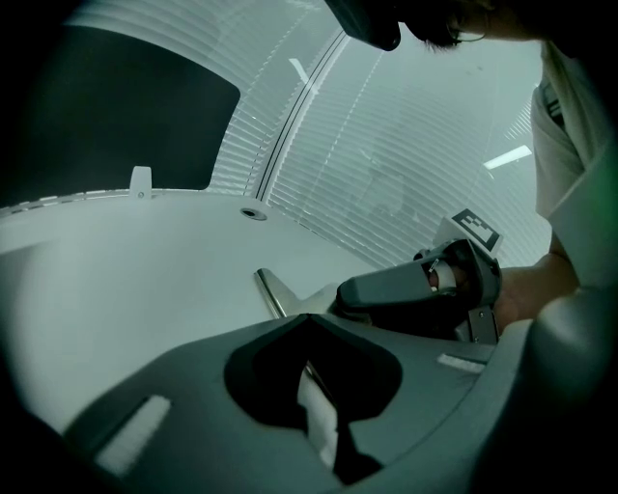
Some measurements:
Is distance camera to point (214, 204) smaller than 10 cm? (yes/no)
No.
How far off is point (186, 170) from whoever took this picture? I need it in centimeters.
21.4 cm from the camera.
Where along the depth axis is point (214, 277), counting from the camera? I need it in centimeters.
It's about 14.0 cm away.
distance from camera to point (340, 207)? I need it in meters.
About 0.426 m from the camera.
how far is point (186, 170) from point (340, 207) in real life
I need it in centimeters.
Best guess: 39.3 cm.
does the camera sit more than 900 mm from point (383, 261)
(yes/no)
No.
